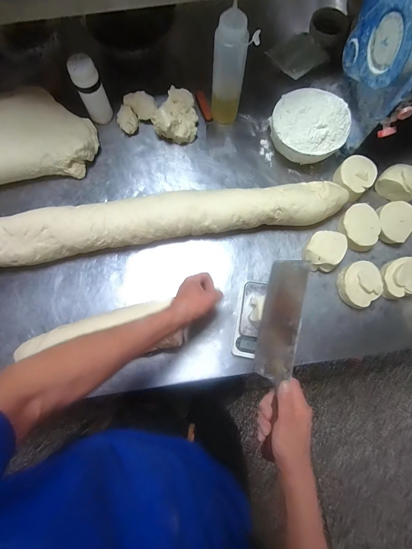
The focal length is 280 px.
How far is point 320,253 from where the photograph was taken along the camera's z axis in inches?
25.76

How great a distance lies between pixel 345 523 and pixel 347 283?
1.423 meters

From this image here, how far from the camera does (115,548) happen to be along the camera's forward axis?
0.228 meters

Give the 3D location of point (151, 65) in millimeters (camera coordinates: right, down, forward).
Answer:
(-157, -605, 811)

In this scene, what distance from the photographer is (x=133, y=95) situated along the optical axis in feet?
2.514

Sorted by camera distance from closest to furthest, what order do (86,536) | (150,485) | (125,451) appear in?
(86,536) → (150,485) → (125,451)

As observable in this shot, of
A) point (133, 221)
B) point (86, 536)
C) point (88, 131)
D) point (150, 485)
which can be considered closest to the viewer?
point (86, 536)

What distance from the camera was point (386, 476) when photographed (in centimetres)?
138.5

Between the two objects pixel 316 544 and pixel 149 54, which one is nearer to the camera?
pixel 316 544

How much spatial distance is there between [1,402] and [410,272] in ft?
2.598

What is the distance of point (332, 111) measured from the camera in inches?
26.50

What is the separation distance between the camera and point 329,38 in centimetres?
85.9

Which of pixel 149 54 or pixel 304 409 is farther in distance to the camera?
pixel 149 54

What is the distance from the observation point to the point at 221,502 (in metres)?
0.406

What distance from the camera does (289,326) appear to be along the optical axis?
1.535ft

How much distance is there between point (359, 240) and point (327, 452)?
1235 millimetres

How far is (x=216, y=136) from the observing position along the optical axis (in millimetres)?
788

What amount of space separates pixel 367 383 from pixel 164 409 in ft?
3.887

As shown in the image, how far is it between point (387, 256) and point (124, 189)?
70.9 cm

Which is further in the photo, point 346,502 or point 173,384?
point 346,502

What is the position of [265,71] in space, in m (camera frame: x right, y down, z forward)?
(0.169, -0.577, 0.796)

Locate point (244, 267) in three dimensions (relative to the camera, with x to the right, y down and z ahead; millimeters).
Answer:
(95, -18, 694)

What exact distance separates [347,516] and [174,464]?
1520 mm
